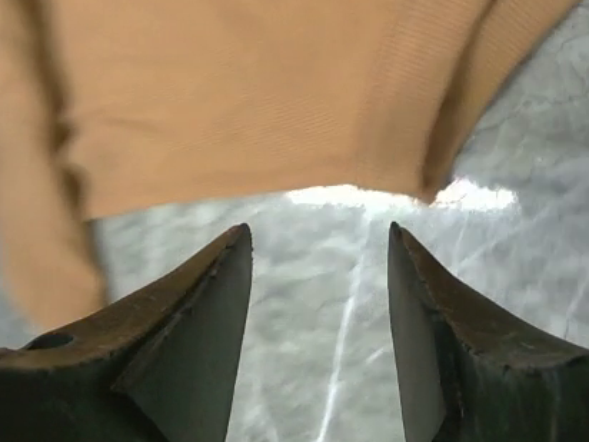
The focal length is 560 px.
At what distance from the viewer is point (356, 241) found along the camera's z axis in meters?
0.213

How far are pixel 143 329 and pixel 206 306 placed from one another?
0.069ft

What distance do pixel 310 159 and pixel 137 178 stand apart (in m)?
0.098

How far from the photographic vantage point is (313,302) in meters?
0.236

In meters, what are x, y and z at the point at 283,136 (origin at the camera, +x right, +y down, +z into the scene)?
(-0.004, -0.032, 0.215)

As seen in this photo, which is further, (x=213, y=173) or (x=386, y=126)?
(x=213, y=173)

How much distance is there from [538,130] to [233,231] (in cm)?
9.5

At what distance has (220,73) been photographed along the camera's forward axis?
221 millimetres

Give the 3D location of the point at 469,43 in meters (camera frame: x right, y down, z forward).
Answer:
(0.054, -0.054, 0.165)

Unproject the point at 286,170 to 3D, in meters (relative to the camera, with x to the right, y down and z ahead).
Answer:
(-0.003, -0.020, 0.220)

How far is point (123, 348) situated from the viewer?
7.5 cm

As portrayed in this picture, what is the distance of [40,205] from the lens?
320mm

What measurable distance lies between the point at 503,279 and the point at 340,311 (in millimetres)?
69

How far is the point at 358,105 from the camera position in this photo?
193mm

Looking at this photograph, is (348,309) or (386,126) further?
(348,309)

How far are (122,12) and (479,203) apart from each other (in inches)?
6.61

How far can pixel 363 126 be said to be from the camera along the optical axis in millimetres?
195

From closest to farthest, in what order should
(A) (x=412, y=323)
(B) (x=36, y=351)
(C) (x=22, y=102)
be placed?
1. (B) (x=36, y=351)
2. (A) (x=412, y=323)
3. (C) (x=22, y=102)

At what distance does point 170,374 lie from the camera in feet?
0.278

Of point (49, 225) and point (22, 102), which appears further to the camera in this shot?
point (49, 225)

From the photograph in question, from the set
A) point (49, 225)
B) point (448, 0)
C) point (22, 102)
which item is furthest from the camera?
point (49, 225)

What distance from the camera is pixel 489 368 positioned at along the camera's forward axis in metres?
0.056

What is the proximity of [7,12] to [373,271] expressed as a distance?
22.1cm
